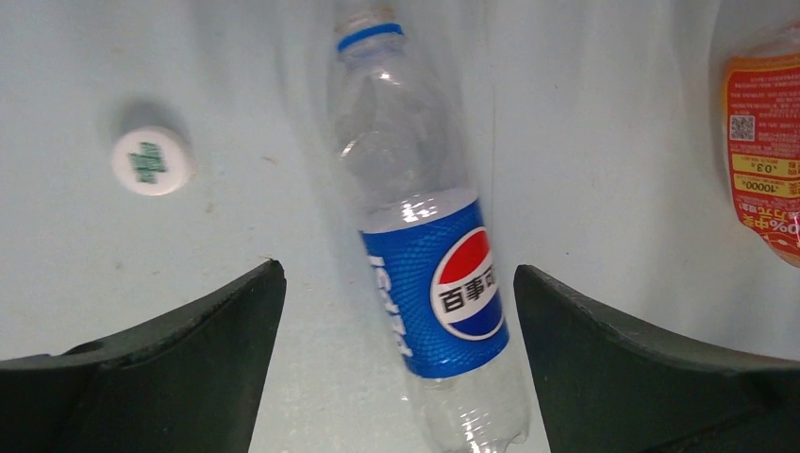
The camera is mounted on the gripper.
### So if I just push forward from here, do I pass within 5 cm of the white cap at x=151, y=159? True or false?
False.

### How far are the tips of the gripper jaws from the Pepsi bottle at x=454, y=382, in centimetres? No need to be exact.
About 8 cm.

### Along the gripper's pointing direction, would the white cap at x=151, y=159 lie beyond a 10 cm advance? True or false?
False.

